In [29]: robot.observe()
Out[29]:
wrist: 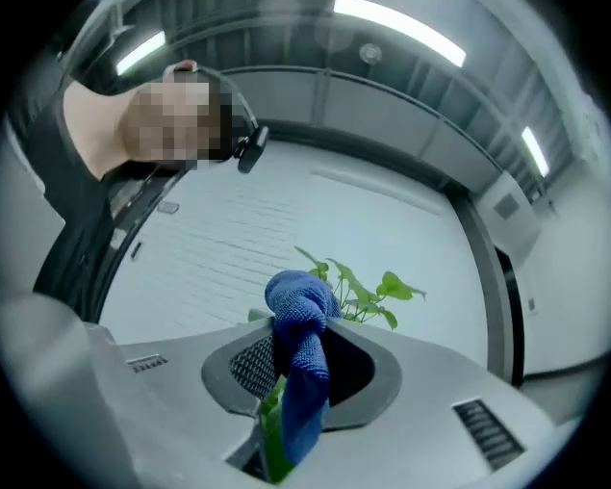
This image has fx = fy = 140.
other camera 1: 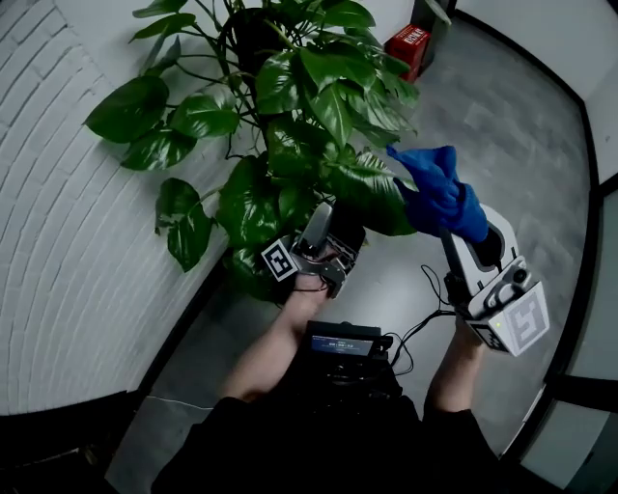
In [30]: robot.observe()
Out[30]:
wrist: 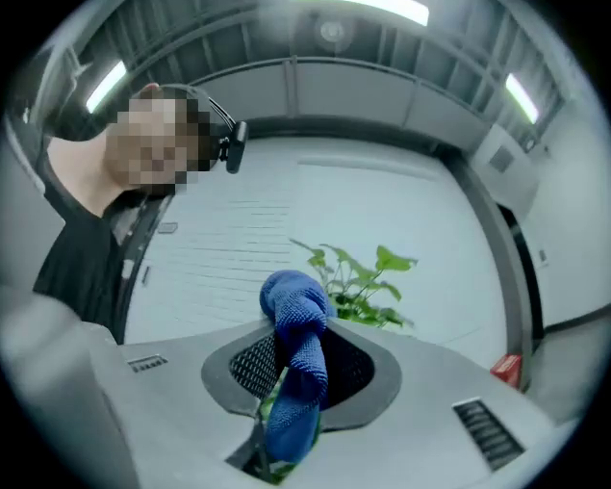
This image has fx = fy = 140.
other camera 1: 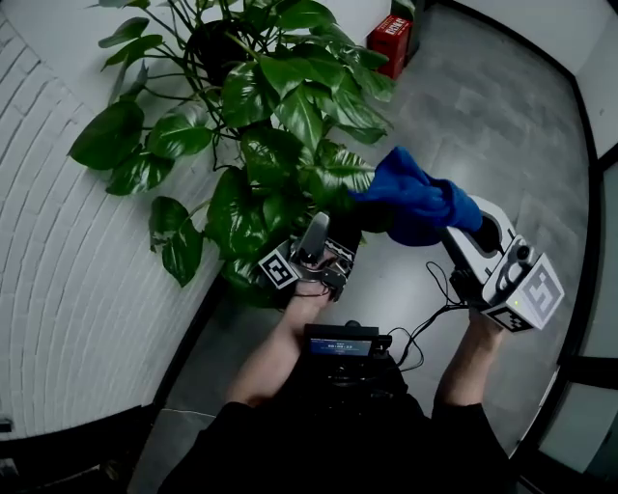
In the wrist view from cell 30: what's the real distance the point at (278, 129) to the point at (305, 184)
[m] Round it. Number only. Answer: 1.1
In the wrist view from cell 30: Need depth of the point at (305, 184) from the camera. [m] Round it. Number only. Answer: 1.3
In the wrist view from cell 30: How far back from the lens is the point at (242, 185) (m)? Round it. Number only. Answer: 1.3
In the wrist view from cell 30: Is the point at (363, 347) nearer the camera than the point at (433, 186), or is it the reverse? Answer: point at (363, 347)
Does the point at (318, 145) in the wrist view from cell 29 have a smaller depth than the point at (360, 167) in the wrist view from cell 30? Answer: no
